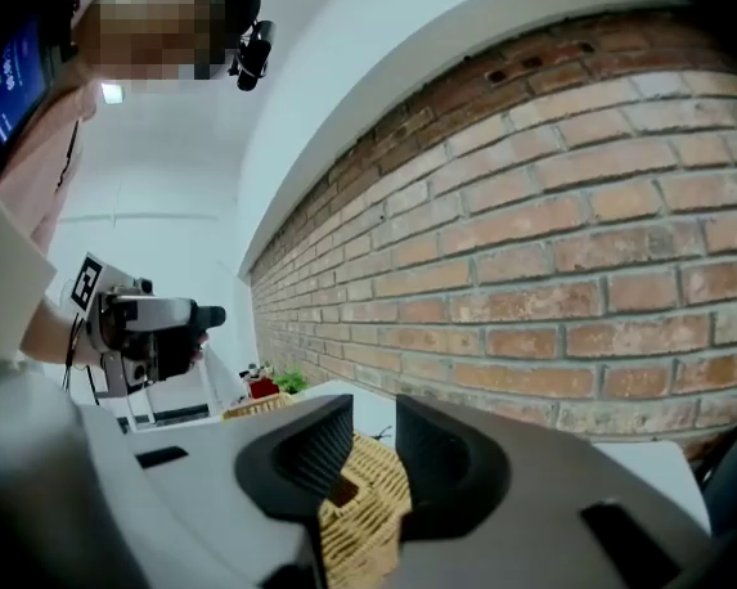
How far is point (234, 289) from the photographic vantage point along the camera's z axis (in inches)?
71.89

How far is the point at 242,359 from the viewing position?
5.861ft

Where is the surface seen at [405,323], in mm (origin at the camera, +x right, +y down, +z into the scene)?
(79, 61, 402)

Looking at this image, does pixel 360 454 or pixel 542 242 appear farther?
pixel 542 242

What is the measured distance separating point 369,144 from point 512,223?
42.9cm

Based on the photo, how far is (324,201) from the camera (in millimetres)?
641

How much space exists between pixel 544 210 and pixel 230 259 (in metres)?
2.40

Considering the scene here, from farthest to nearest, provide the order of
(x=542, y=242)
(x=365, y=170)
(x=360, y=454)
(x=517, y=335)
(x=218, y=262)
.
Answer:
(x=218, y=262)
(x=365, y=170)
(x=517, y=335)
(x=542, y=242)
(x=360, y=454)

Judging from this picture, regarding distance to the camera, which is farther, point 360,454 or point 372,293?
point 372,293

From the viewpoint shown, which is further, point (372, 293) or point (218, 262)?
point (218, 262)

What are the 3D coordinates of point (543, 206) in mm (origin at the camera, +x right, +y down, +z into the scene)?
(245, -126, 203)

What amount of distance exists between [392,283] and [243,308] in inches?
78.10

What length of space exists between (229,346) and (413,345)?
2.08 metres

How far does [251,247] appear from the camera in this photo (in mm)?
1129

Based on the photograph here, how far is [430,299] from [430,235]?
120 mm

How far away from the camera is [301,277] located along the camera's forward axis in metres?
0.81

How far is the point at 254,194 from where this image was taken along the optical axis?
99.3 cm

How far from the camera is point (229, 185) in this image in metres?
1.87

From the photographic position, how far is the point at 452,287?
322mm

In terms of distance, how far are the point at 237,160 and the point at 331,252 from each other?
2.55m

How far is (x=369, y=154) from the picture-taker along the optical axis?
0.46 meters

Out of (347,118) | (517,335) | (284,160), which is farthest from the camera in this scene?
(284,160)

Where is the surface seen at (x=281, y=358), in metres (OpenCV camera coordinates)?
(-0.554, 0.400, 1.138)
